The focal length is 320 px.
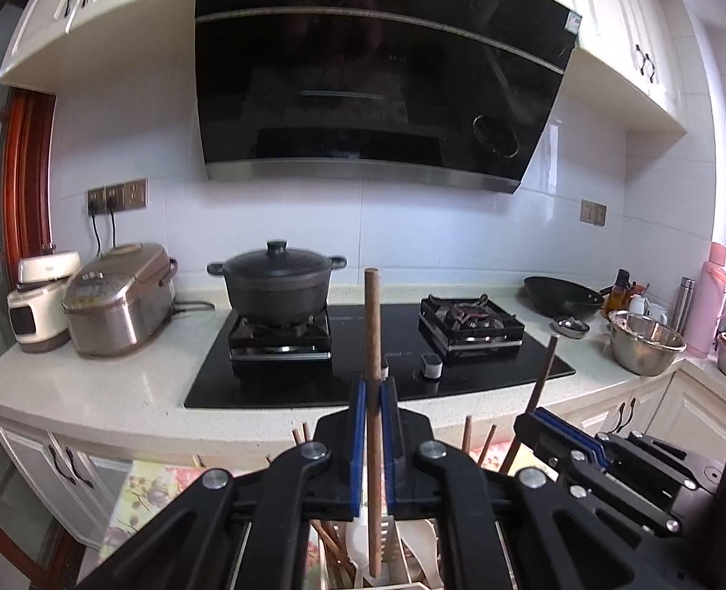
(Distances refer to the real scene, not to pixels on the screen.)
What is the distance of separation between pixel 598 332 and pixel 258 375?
0.981 meters

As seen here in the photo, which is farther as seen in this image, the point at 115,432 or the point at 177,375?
the point at 177,375

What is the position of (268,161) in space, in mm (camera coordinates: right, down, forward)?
(-243, -344, 745)

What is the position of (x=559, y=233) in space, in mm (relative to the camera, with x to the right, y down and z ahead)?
(765, -250, 1070)

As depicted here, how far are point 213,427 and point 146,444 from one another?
133 mm

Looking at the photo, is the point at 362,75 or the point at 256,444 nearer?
the point at 256,444

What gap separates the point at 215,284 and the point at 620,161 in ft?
5.699

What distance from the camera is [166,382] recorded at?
0.523m

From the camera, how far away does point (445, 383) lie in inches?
22.59

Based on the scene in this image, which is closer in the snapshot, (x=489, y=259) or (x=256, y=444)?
(x=256, y=444)

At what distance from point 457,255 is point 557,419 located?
0.930m

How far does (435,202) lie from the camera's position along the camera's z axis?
37.92 inches

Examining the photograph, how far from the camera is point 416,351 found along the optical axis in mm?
687

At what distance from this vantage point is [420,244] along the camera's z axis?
1001 millimetres

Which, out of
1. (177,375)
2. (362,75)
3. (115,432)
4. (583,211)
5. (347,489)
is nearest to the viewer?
(347,489)

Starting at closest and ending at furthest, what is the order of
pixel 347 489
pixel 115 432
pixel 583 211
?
pixel 347 489
pixel 115 432
pixel 583 211

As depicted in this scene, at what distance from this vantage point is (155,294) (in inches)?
26.31

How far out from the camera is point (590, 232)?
3.585 feet

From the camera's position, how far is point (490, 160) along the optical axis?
805mm

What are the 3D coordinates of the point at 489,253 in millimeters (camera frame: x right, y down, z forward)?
(440, -149, 1049)

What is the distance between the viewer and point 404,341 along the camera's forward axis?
28.61 inches

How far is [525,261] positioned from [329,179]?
0.759 meters

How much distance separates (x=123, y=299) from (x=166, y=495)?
41.4 cm
